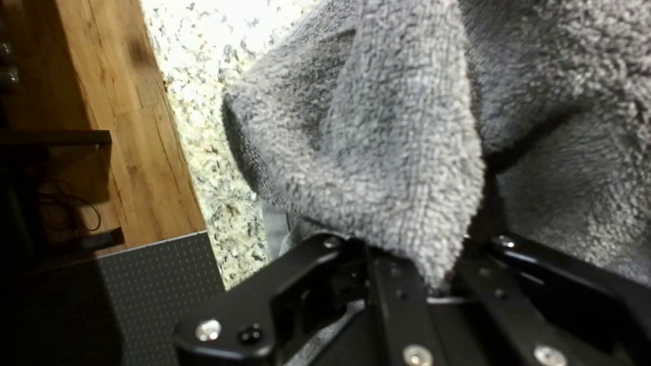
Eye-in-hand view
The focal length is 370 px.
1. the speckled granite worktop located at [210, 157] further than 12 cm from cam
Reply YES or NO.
YES.
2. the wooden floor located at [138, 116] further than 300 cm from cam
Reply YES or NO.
NO.
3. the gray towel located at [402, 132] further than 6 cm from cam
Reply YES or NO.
YES.
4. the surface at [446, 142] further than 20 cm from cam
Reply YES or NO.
NO.
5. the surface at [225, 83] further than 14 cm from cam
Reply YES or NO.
YES.
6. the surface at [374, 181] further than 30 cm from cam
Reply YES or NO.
NO.
